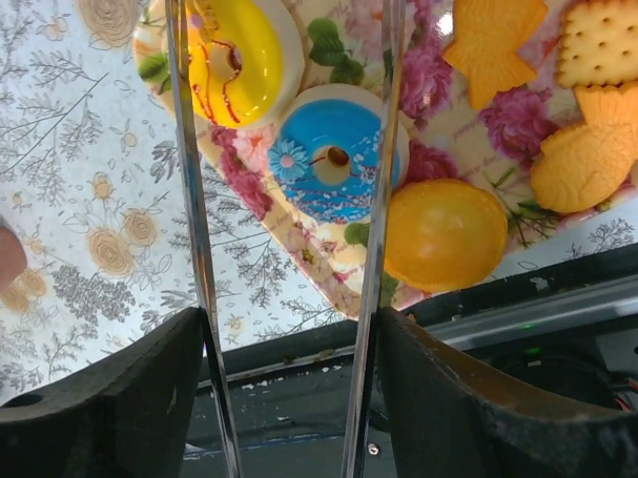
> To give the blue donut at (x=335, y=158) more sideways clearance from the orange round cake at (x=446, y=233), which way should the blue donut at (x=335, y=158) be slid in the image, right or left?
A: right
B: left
B
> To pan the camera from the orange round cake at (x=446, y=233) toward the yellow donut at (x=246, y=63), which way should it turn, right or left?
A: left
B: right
A
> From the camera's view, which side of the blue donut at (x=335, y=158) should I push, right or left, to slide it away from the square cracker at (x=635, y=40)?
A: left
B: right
B
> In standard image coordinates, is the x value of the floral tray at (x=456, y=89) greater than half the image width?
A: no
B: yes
B
